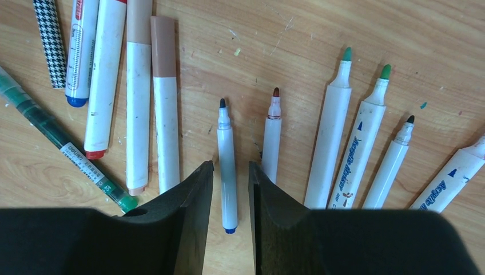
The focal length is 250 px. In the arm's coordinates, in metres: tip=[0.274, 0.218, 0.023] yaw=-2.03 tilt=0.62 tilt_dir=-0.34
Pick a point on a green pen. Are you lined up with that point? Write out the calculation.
Green pen: at (12, 91)
Going straight down, the gripper lands at: (230, 168)
Error right in the picture ≈ -0.128 m
Error up in the picture ≈ 0.045 m
Picture right, in the arm's axes = (cos(yaw), sin(yaw)) = (cos(-2.03), sin(-2.03)) = (-0.443, -0.896)
Picture up, in the arm's axes = (-sin(yaw), cos(yaw)) = (0.896, -0.443)
Move = error right * picture right + error up * picture up = -0.128 * (-0.443, -0.896) + 0.045 * (0.896, -0.443) = (0.097, 0.095) m
Target = tip + move = (0.274, 0.218) + (0.097, 0.095) = (0.371, 0.313) m
Length of the move = sqrt(0.097^2 + 0.095^2) = 0.136 m
Lined up (within 0.02 m)? 0.136 >= 0.02, so no
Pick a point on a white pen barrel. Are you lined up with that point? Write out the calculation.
White pen barrel: at (164, 83)
Going straight down, the gripper lands at: (230, 168)
Error right in the picture ≈ -0.035 m
Error up in the picture ≈ 0.050 m
Picture right, in the arm's axes = (cos(yaw), sin(yaw)) = (cos(-2.03), sin(-2.03)) = (-0.443, -0.896)
Picture up, in the arm's axes = (-sin(yaw), cos(yaw)) = (0.896, -0.443)
Move = error right * picture right + error up * picture up = -0.035 * (-0.443, -0.896) + 0.050 * (0.896, -0.443) = (0.060, 0.009) m
Target = tip + move = (0.274, 0.218) + (0.060, 0.009) = (0.334, 0.227) m
Length of the move = sqrt(0.060^2 + 0.009^2) = 0.061 m
Lined up (within 0.02 m)? 0.061 >= 0.02, so no
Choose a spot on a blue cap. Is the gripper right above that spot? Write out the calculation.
Blue cap: at (76, 102)
Going straight down, the gripper lands at: (230, 168)
Error right in the picture ≈ -0.089 m
Error up in the picture ≈ 0.038 m
Picture right, in the arm's axes = (cos(yaw), sin(yaw)) = (cos(-2.03), sin(-2.03)) = (-0.443, -0.896)
Picture up, in the arm's axes = (-sin(yaw), cos(yaw)) = (0.896, -0.443)
Move = error right * picture right + error up * picture up = -0.089 * (-0.443, -0.896) + 0.038 * (0.896, -0.443) = (0.073, 0.063) m
Target = tip + move = (0.274, 0.218) + (0.073, 0.063) = (0.347, 0.281) m
Length of the move = sqrt(0.073^2 + 0.063^2) = 0.096 m
Lined up (within 0.02 m)? 0.096 >= 0.02, so no
